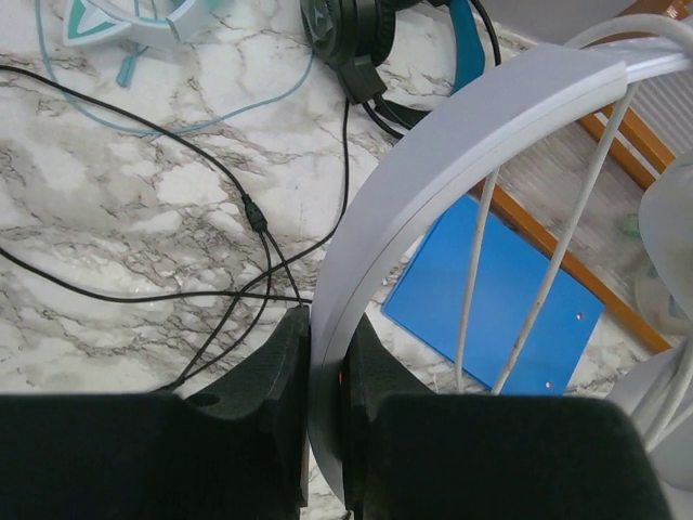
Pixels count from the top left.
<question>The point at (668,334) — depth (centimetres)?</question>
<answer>52.5 cm</answer>
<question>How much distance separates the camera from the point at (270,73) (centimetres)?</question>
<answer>41.1 cm</answer>
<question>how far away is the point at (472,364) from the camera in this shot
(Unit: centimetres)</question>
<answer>44.5 cm</answer>
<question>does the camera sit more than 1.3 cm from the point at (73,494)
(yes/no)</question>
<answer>yes</answer>
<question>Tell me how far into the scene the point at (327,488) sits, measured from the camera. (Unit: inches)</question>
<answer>15.6 in</answer>
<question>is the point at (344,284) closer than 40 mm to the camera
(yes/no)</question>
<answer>no</answer>
